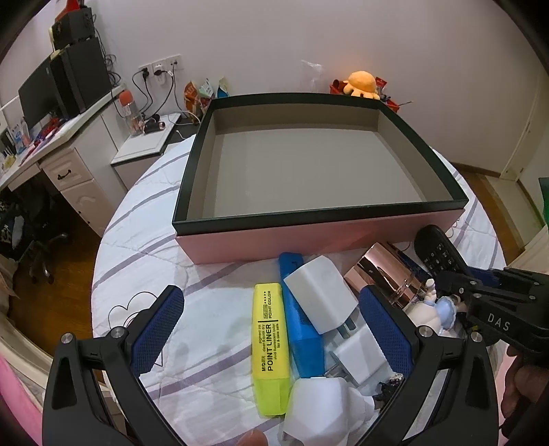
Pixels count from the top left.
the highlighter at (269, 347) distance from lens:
0.129 m.
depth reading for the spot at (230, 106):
0.280 m.
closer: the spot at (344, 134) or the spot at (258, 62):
The spot at (344, 134).
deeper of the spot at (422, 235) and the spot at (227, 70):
The spot at (227, 70).
